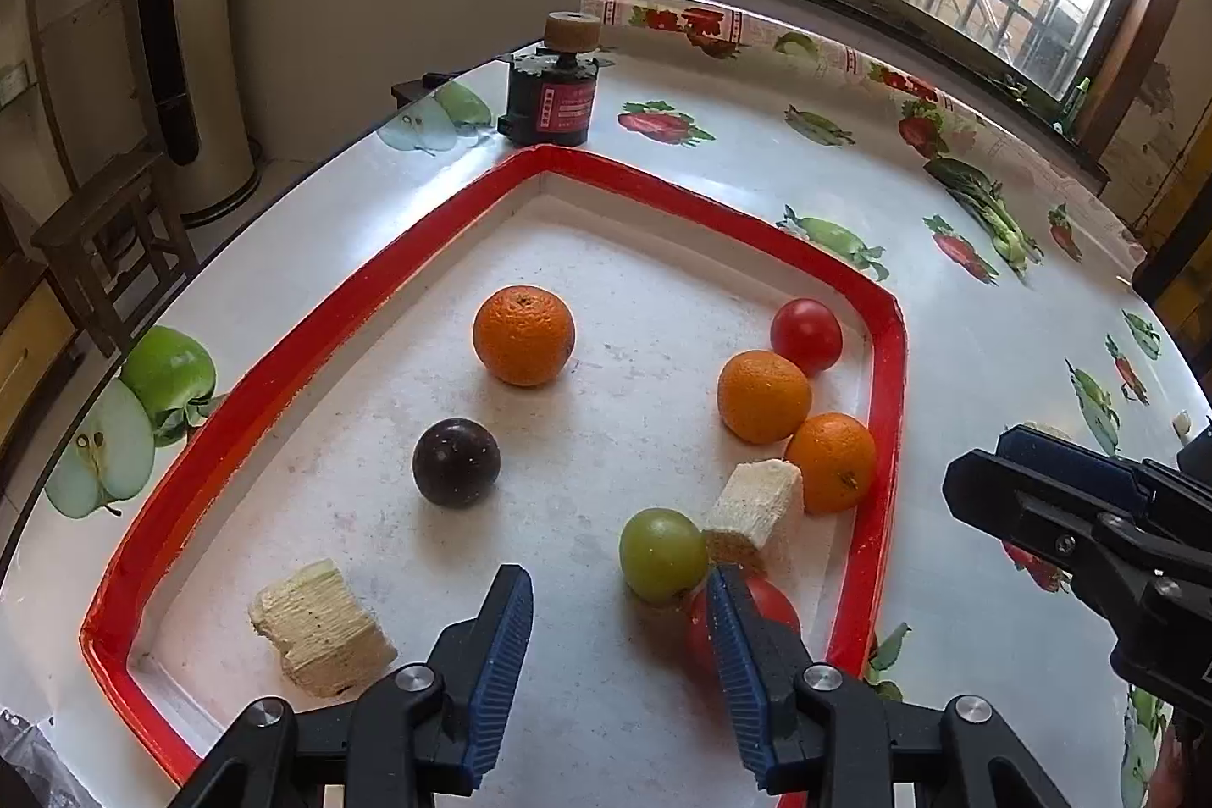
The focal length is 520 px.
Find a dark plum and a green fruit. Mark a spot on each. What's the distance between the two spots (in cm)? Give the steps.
Dark plum: at (455, 463), depth ≈ 14.6 cm
Green fruit: at (662, 555), depth ≈ 14.4 cm
Offset across the image ≈ 6.5 cm
Depth offset = 14.6 - 14.4 = 0.2 cm
Distance = √(offset across the image² + depth offset²) = √(6.5² + 0.2²) = 6.5 cm
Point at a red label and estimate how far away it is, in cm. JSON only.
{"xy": [550, 100], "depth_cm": 26.9}
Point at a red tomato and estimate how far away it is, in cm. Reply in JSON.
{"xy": [807, 335], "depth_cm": 20.2}
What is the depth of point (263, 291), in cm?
18.4
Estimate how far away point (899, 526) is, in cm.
19.0
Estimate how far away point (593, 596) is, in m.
0.154
